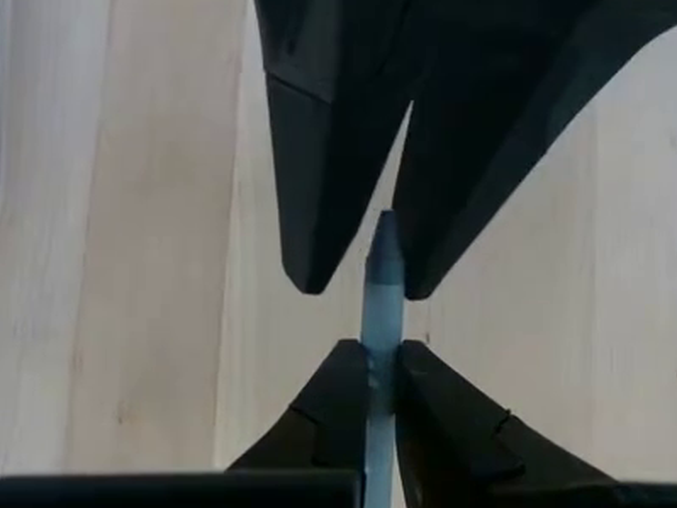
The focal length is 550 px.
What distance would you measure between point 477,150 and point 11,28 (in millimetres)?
179

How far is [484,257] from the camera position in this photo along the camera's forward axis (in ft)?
0.677

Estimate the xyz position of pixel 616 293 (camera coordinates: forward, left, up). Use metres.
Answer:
(0.212, -0.108, -0.015)

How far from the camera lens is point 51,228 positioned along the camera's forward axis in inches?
7.27

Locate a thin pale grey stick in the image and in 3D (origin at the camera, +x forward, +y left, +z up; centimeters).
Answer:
(379, 287), at (10.2, -0.8, -0.6)

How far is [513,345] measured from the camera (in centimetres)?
20.3

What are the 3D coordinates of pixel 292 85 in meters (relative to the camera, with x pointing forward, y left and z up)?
(0.078, 0.006, 0.024)

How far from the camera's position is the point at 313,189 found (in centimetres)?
8.5

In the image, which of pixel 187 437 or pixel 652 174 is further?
pixel 652 174

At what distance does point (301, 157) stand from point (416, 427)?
0.143 ft

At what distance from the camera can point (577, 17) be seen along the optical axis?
0.081 m

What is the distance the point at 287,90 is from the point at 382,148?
0.055ft

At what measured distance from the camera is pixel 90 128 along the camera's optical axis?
7.52 inches

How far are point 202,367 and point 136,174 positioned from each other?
71mm

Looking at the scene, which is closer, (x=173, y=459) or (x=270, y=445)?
(x=270, y=445)

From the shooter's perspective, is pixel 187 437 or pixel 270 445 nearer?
pixel 270 445

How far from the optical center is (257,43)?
20.4 centimetres

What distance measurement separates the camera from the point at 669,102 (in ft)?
0.743
